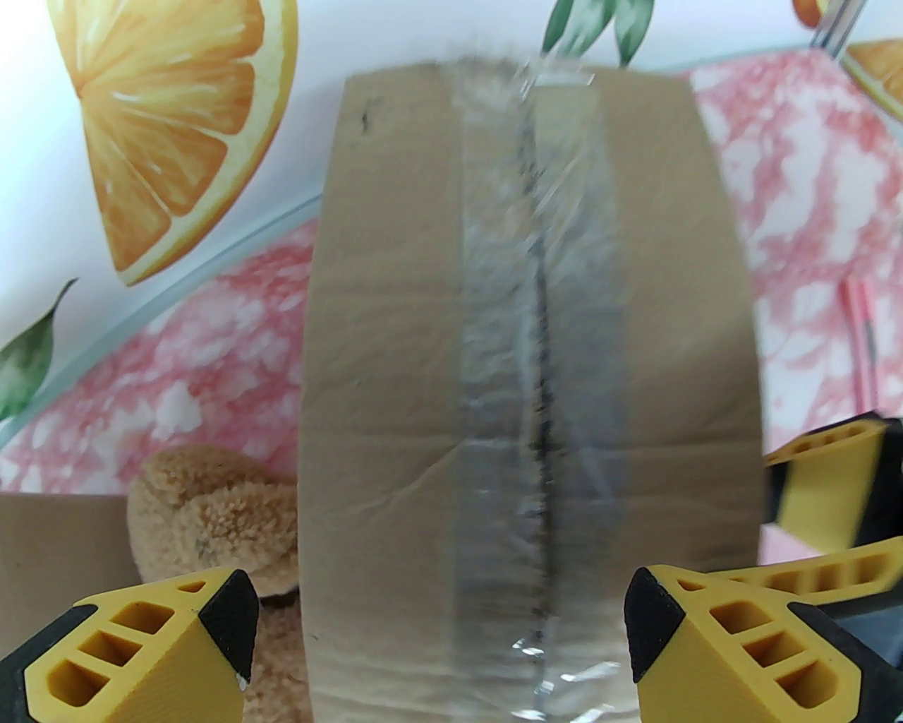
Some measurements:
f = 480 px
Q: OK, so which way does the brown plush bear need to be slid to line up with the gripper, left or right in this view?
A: right
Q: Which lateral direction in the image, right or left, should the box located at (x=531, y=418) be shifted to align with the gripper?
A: left
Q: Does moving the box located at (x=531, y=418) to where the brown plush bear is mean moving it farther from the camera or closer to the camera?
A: farther
